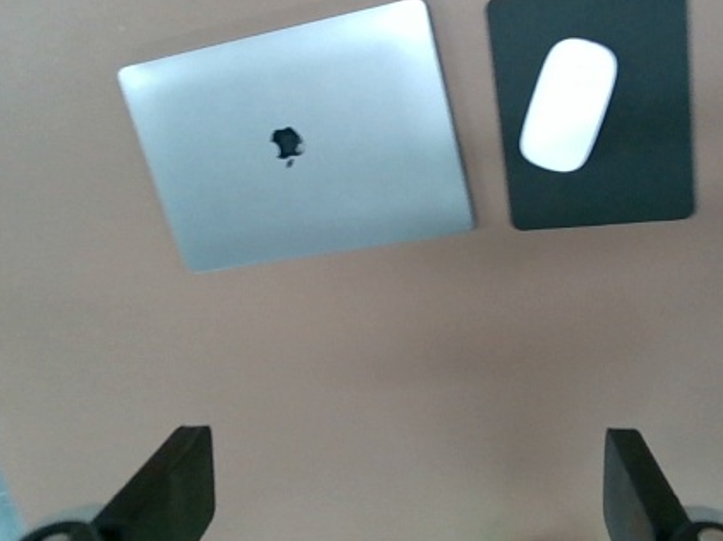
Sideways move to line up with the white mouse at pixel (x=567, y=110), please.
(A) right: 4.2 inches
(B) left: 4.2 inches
A
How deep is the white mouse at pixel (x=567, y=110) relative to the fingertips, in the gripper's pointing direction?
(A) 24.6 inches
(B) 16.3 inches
B
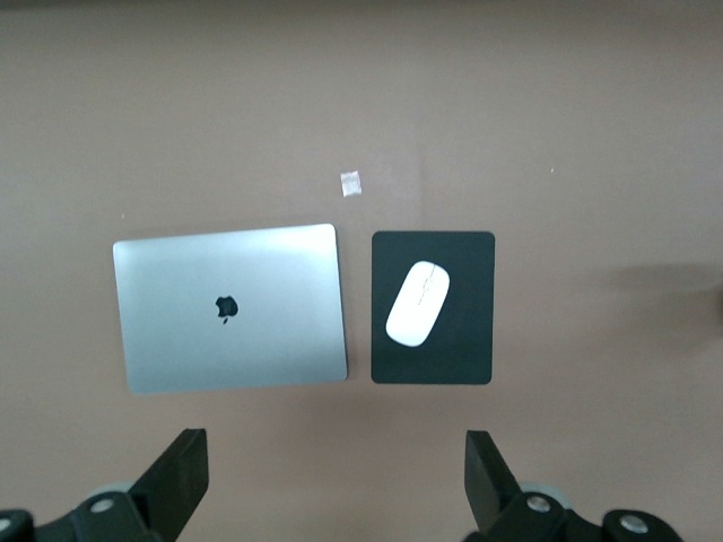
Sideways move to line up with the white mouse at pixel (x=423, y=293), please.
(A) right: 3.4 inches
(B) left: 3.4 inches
A
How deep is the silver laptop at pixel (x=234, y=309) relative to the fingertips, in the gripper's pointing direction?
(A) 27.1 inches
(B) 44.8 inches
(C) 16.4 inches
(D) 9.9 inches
C
